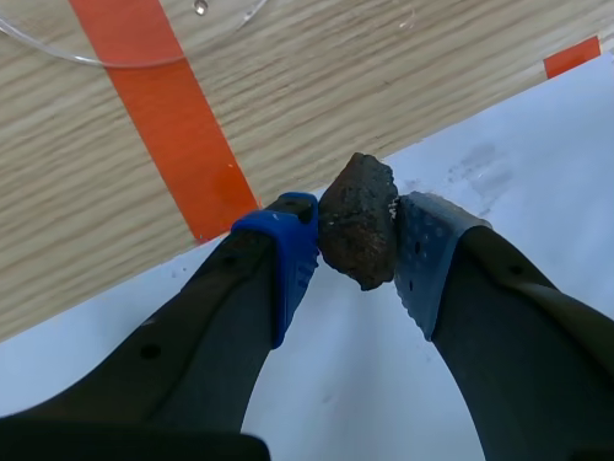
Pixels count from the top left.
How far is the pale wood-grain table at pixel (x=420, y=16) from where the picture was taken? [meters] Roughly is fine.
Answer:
0.14
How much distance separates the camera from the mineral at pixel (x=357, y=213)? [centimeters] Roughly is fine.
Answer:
13
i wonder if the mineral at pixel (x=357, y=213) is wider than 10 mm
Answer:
Yes.
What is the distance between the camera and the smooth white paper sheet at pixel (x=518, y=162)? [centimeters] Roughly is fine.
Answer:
15
